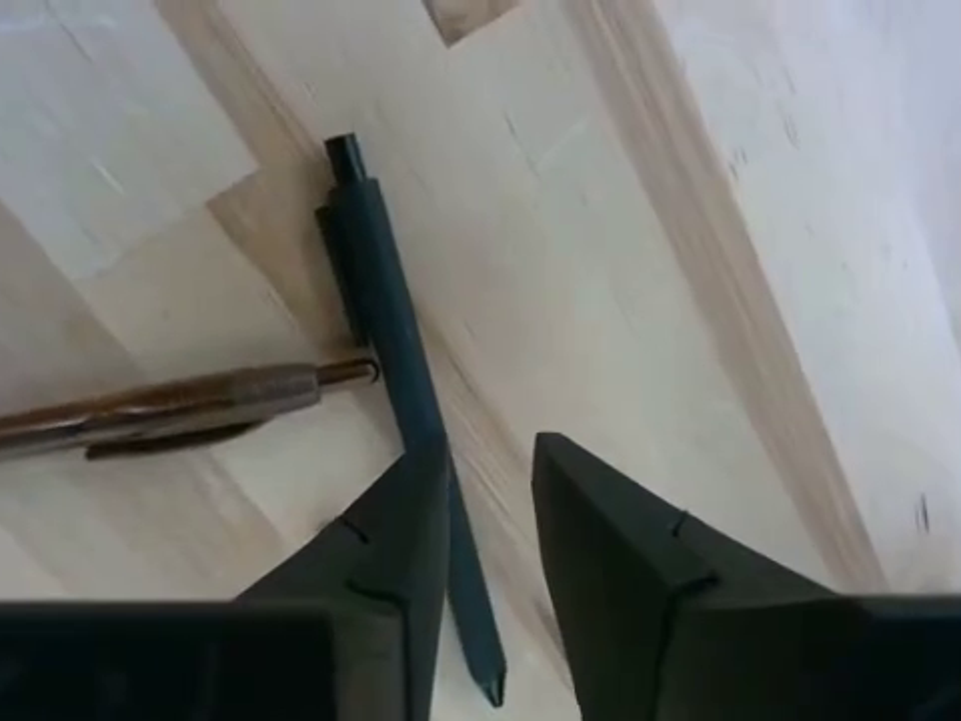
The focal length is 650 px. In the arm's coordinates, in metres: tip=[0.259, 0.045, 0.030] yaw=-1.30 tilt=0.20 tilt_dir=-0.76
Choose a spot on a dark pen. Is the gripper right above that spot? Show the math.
Dark pen: pixel (405, 381)
Going straight down, the gripper lands at: (457, 389)
Offset right in the picture ≈ -0.012 m
Offset up in the picture ≈ 0.004 m
Picture right, in the arm's axes = (cos(yaw), sin(yaw)) = (cos(-1.30), sin(-1.30)) = (0.267, -0.964)
Picture up, in the arm's axes = (-sin(yaw), cos(yaw)) = (0.964, 0.267)
Move = offset right × picture right + offset up × picture up = -0.012 × (0.267, -0.964) + 0.004 × (0.964, 0.267) = (0.001, 0.013) m
Target = tip + move = (0.259, 0.045) + (0.001, 0.013) = (0.260, 0.058) m
Distance to move = √(0.001² + 0.013²) = 0.013 m
Lined up (within 0.02 m)? 0.013 < 0.02, so yes
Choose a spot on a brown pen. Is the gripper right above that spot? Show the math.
Brown pen: pixel (87, 425)
Going straight down, the gripper lands at: (457, 389)
Offset right in the picture ≈ -0.077 m
Offset up in the picture ≈ -0.001 m
Picture right, in the arm's axes = (cos(yaw), sin(yaw)) = (cos(-1.30), sin(-1.30)) = (0.267, -0.964)
Picture up, in the arm's axes = (-sin(yaw), cos(yaw)) = (0.964, 0.267)
Move = offset right × picture right + offset up × picture up = -0.077 × (0.267, -0.964) + (-0.001) × (0.964, 0.267) = (-0.022, 0.074) m
Target = tip + move = (0.259, 0.045) + (-0.022, 0.074) = (0.237, 0.119) m
Distance to move = √((-0.022)² + 0.074²) = 0.077 m
Lined up (within 0.02 m)? 0.077 ≥ 0.02, so no
